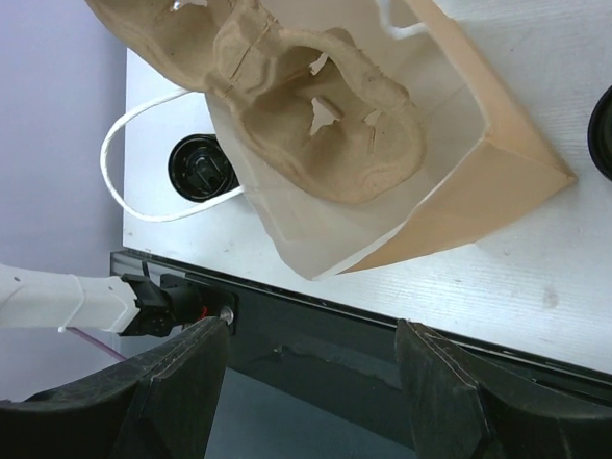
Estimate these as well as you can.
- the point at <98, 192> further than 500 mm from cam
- Yes
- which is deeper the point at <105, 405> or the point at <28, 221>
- The point at <28, 221>
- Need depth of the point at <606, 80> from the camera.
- 341 mm
